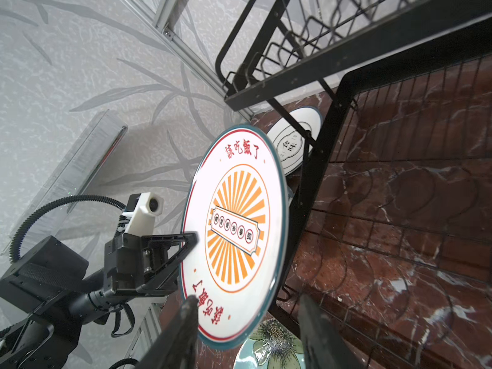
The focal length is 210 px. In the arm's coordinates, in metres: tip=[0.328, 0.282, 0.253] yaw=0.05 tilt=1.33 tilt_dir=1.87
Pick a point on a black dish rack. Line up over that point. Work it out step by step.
Black dish rack: pixel (395, 40)
Where the gripper would land: (412, 359)
Offset right in the picture ≈ 0.108 m (measured parallel to the ground, though from here the point appears left of the landing spot)
Offset up in the picture ≈ 0.101 m
Picture right, in the arm's axes = (cos(yaw), sin(yaw)) = (cos(0.05), sin(0.05)) = (0.999, 0.050)
Picture up, in the arm's axes = (-sin(yaw), cos(yaw)) = (-0.050, 0.999)
Move = offset right · picture right + offset up · picture up = 0.108 · (0.999, 0.050) + 0.101 · (-0.050, 0.999) = (0.103, 0.106) m
Target = tip + move = (0.328, 0.282) + (0.103, 0.106) = (0.431, 0.388) m
Length of the move = √(0.103² + 0.106²) = 0.148 m
Lined up before moving (within 0.02 m)? 0.148 ≥ 0.02, so no
